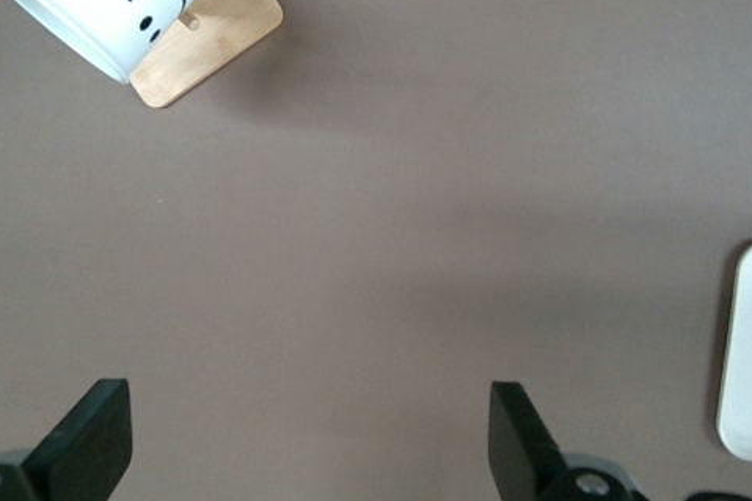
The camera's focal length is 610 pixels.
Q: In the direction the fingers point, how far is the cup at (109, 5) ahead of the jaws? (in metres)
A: 0.155 m.
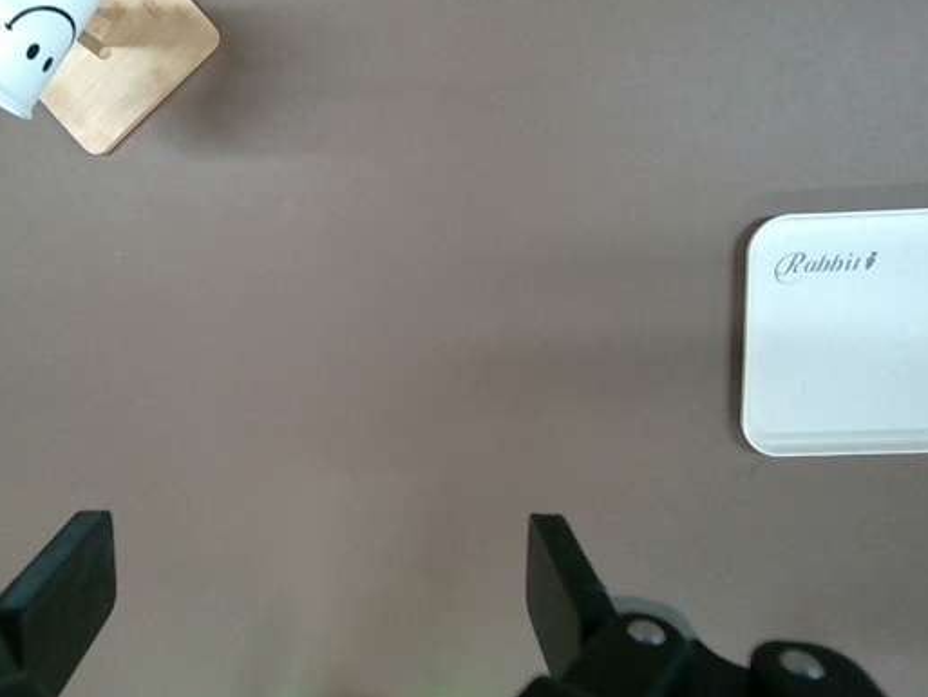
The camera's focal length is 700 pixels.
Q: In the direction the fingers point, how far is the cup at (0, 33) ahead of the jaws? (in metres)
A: 0.201 m.
